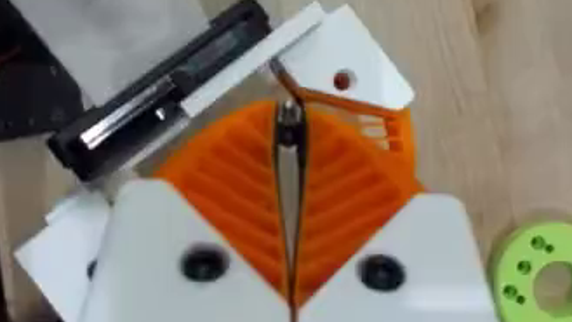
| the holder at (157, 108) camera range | 25 cm |
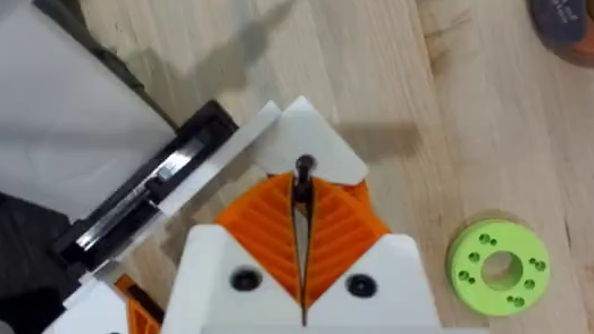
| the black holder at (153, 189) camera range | 18 cm |
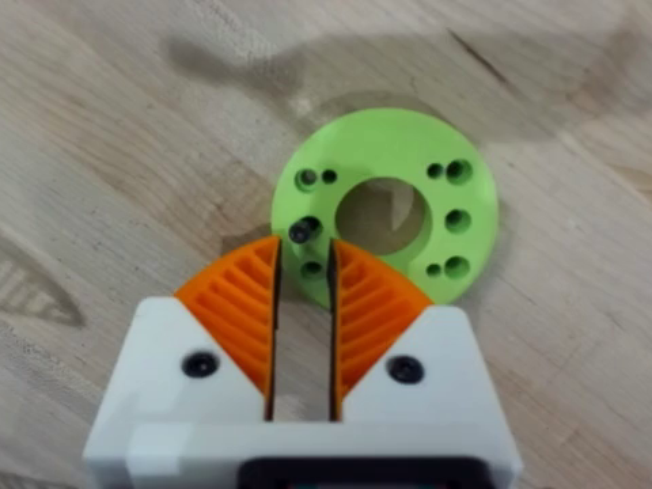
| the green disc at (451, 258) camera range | 21 cm |
